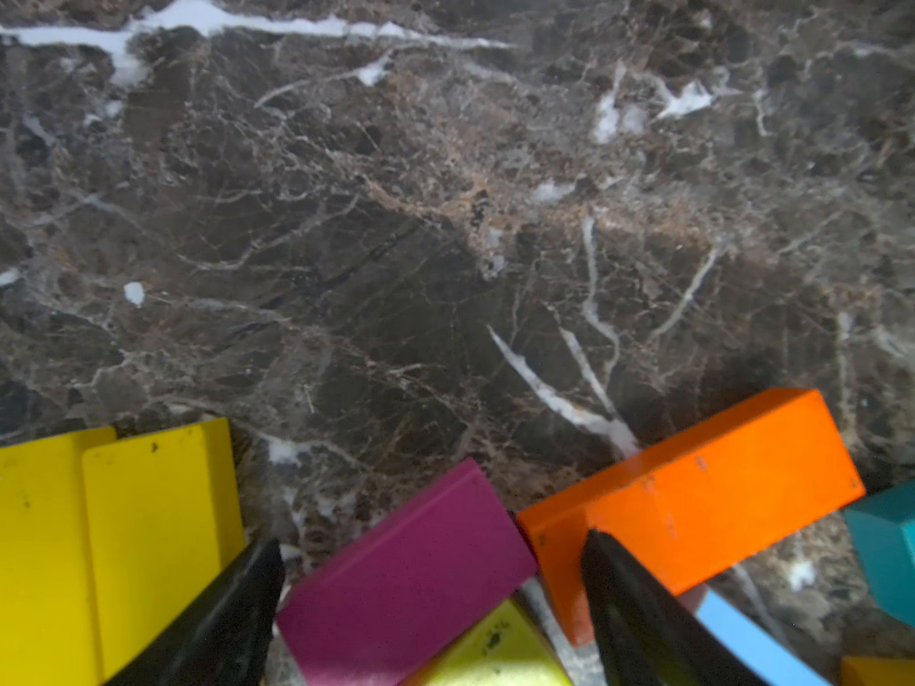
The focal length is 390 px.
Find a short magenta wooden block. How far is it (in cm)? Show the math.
Position in the image: (403, 577)
Edges: (363, 535), (445, 647)
Size in pixels = √((445 − 363)² + (647 − 535)²) = 139 px
Actual size ≈ 3.3 cm
Depth = focal length × actual size / size in pixels = 390 × 3.3 / 139 = 9.3 cm
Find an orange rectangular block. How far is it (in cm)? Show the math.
Position in the image: (700, 492)
Edges: (546, 579), (839, 435)
Size in pixels = √((839 − 546)² + (579 − 435)²) = 326 px
Actual size ≈ 8.6 cm
Depth = focal length × actual size / size in pixels = 390 × 8.6 / 326 = 10.3 cm
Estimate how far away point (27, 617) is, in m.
0.088
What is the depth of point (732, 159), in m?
0.127
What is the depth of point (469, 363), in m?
0.115
